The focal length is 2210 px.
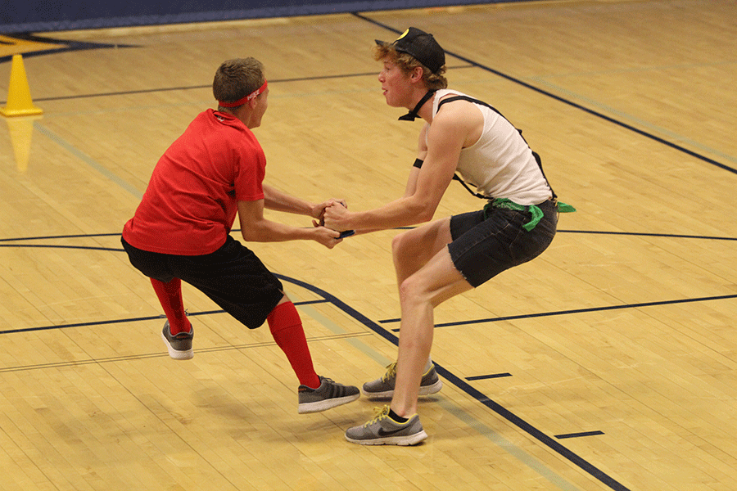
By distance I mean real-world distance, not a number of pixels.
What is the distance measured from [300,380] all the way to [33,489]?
1374 millimetres

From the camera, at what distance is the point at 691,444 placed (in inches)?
326

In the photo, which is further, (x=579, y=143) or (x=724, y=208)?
(x=579, y=143)

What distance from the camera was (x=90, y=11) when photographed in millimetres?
23203

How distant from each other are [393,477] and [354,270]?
165 inches

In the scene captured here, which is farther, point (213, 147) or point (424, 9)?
point (424, 9)

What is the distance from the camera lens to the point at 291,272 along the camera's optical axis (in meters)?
11.8

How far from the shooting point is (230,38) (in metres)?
23.0

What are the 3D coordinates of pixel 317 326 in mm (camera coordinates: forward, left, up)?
(10437, 242, -382)

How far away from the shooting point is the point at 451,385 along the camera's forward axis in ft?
30.5

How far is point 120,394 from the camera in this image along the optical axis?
8.95m

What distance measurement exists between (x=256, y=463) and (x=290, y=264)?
4173mm

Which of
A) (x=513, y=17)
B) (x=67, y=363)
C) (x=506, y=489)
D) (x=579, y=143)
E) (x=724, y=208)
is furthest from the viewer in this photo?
(x=513, y=17)

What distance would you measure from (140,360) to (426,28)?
14.9 m

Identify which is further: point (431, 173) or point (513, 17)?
point (513, 17)

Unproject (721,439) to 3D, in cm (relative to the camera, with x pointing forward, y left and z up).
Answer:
(836, -134, -74)

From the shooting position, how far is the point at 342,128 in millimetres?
17250

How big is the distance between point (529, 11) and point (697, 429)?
18262 millimetres

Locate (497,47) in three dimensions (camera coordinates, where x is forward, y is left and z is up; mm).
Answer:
(22812, -1334, 2046)

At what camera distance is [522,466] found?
26.1 ft

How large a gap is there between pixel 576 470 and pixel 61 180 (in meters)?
7.32

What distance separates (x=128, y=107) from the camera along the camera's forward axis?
18125 mm

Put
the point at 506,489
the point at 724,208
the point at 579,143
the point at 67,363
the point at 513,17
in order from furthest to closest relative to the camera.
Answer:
the point at 513,17 → the point at 579,143 → the point at 724,208 → the point at 67,363 → the point at 506,489
